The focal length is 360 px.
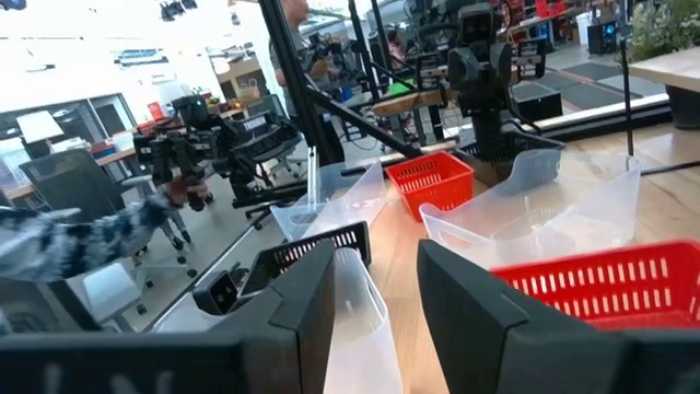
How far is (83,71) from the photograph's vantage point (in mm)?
3453

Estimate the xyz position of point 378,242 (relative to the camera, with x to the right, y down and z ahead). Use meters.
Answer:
(0.046, 0.067, 0.542)

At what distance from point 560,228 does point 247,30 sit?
460.6 centimetres

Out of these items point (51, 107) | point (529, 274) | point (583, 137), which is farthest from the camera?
point (51, 107)

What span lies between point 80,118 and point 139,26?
1.16 m

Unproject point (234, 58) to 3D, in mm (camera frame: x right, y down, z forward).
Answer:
(-1346, -1651, 4179)

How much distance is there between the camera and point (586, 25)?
408.2 cm

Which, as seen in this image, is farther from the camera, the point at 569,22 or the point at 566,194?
the point at 569,22

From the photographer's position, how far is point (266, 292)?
70 mm

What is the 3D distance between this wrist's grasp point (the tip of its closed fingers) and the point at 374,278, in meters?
0.35

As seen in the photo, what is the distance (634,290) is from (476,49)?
1.262 ft

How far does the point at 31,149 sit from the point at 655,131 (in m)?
2.76

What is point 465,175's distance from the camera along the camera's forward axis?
1.745 ft

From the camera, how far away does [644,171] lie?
1.626 feet

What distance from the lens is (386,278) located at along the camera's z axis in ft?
1.45

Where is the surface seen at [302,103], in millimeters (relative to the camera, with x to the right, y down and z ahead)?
(-93, -192, 719)

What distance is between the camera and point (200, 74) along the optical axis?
4.05 metres

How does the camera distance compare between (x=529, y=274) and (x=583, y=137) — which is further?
(x=583, y=137)

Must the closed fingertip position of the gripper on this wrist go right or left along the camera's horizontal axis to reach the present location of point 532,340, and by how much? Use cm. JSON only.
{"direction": "right", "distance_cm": 1.8}

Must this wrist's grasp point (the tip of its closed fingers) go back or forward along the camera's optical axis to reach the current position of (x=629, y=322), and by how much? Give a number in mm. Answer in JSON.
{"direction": "forward", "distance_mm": 171}

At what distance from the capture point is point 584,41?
13.670 feet

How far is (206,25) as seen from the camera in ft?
13.26

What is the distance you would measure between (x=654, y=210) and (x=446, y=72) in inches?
12.71

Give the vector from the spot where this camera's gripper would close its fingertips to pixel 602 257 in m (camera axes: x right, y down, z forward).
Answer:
(0.188, 0.028, 0.167)

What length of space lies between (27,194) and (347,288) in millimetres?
2319

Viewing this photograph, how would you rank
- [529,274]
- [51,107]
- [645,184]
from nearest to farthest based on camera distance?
[529,274] → [645,184] → [51,107]

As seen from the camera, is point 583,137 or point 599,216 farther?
point 583,137
